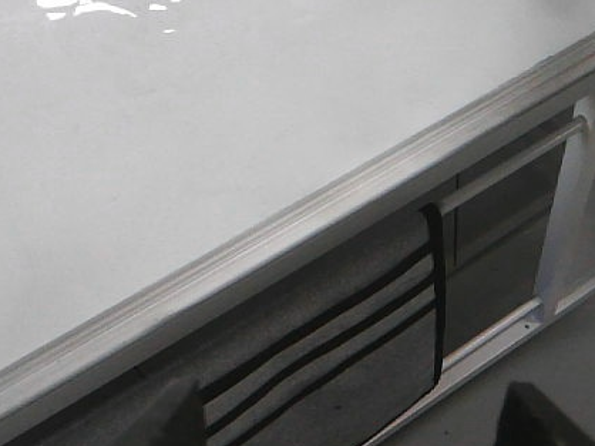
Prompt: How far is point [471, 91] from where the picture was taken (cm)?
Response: About 36.2 centimeters

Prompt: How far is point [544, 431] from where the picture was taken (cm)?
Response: About 9.3 centimeters

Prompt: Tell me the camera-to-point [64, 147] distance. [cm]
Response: About 30.0 centimeters

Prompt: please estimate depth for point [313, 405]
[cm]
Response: About 54.5 centimeters

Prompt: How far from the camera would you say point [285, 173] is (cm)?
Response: About 33.7 centimeters

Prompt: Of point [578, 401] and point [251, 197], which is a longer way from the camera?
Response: Point [578, 401]

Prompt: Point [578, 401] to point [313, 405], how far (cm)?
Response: About 72.8 centimeters

